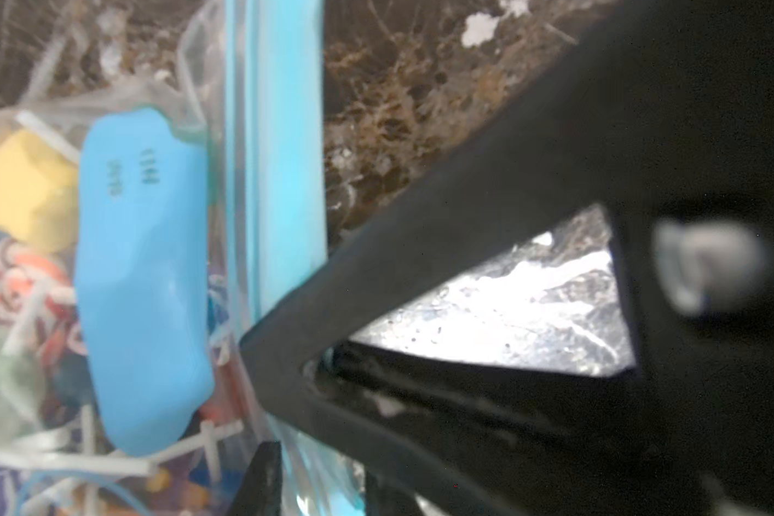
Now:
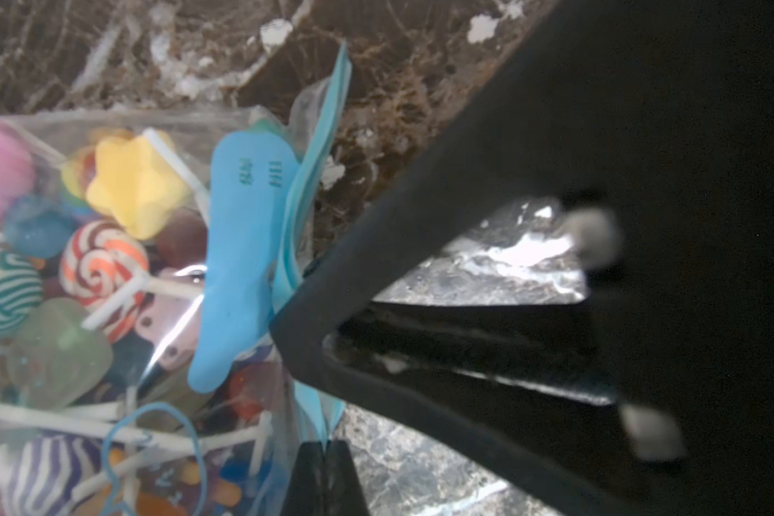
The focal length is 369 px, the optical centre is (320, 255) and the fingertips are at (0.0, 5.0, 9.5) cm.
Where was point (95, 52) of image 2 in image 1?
[39, 67]
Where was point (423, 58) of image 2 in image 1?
[409, 66]
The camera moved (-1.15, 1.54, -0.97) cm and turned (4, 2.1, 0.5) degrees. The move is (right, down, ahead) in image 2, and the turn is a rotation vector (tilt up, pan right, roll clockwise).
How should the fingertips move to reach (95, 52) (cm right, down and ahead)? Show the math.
Match in image 1: (39, 67)
Lens distortion: small
Corrected for the turn = (39, 67) rotated by (-4, -2.1, -0.5) degrees = (25, 96)
Parallax in x = 25 - 95 = -70 px
Pixels from centre = 25 - 320 = -295 px
Depth = (focal length * move right - pixels from centre * move ahead) / parallax = (369 * (-1.15) - (-295) * (-0.97)) / (-70) = (-424.35 - 286.15) / (-70) = -710.5 / (-70) = 10.2 cm
Right of the camera: about -6.3 cm
Down from the camera: about -5.3 cm
Offset = (right, down, depth) - fingertips = (-6.3, -5.3, 10.2) - (0.0, 5.0, 9.5) = (-6.3, -10.3, 0.7) cm
Between the fingers? no
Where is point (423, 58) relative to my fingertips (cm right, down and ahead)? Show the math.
Match in image 1: (409, 66)
Lens distortion: small
Corrected for the turn = (409, 66) rotated by (-4, -2.1, -0.5) degrees = (391, 98)
Parallax in y = 98 - 58 = 40 px
Pixels from centre = 98 - 255 = -157 px
Depth = (focal length * move down - pixels from centre * move ahead) / parallax = (369 * 1.54 - (-157) * (-0.97)) / 40 = (568.26 - 152.29) / 40 = 415.97 / 40 = 10.4 cm
Right of the camera: about 2.9 cm
Down from the camera: about -5.2 cm
Offset = (right, down, depth) - fingertips = (2.9, -5.2, 10.4) - (0.0, 5.0, 9.5) = (2.9, -10.2, 0.9) cm
Between the fingers? no
